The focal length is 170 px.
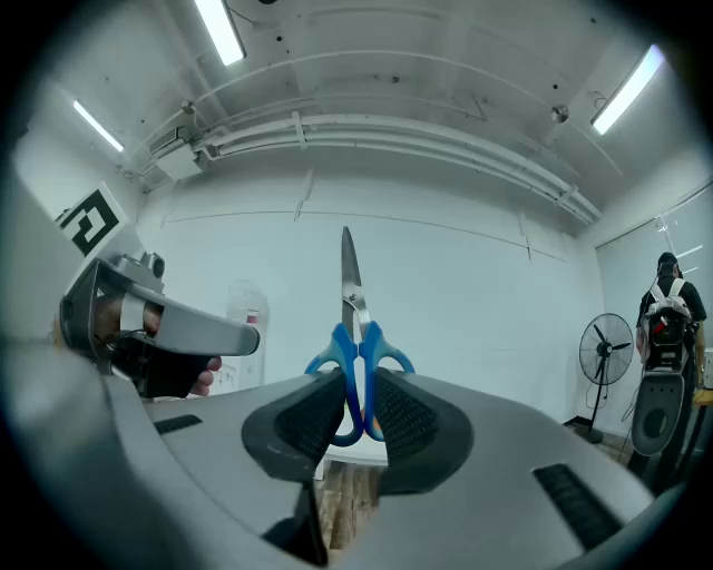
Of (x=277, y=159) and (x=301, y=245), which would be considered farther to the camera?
(x=277, y=159)

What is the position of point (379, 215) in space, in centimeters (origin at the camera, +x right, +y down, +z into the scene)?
(19.2, -64.5, 147.8)

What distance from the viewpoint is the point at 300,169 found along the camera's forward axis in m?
1.654

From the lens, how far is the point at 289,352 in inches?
47.78

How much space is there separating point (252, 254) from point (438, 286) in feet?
5.525

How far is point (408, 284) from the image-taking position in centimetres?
132.7

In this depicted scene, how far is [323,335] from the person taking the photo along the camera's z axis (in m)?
1.246

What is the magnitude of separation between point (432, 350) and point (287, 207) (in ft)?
6.027

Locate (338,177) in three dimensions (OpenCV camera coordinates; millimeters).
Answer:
(-219, -1155, 1615)

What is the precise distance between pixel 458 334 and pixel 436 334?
19.8cm

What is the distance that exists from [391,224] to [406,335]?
3.166ft

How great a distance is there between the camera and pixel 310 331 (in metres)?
1.254

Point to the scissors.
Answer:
(351, 334)

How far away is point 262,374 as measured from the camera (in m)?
1.156

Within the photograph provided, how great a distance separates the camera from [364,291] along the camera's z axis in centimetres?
132.0

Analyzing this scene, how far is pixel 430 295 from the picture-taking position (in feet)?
4.265

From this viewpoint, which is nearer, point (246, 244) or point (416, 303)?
point (416, 303)

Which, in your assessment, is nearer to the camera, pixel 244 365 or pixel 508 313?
pixel 244 365
